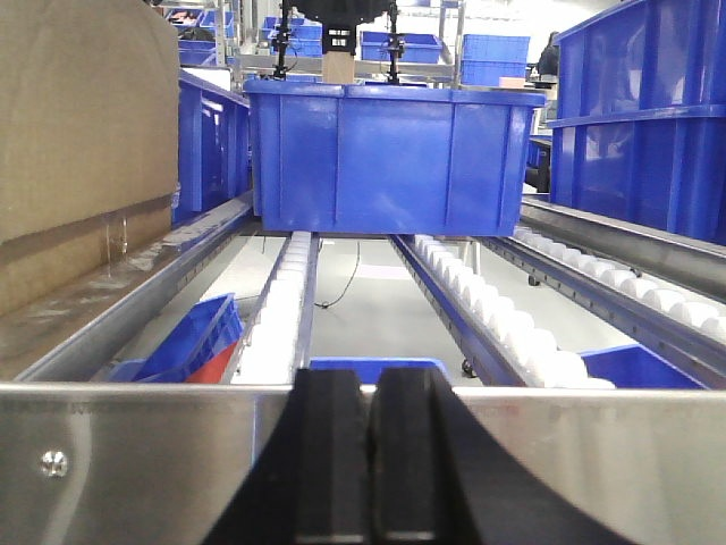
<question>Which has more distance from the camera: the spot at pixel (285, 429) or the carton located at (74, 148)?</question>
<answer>the carton located at (74, 148)</answer>
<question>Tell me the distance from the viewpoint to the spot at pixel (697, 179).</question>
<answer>about 66.8 centimeters</answer>
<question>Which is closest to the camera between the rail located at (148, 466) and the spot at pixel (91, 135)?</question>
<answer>the rail located at (148, 466)</answer>
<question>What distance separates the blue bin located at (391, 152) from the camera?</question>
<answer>about 68.1 centimeters</answer>
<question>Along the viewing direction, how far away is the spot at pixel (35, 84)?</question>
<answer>about 29.4 centimeters</answer>
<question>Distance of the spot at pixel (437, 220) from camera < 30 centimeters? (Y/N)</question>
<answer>N</answer>
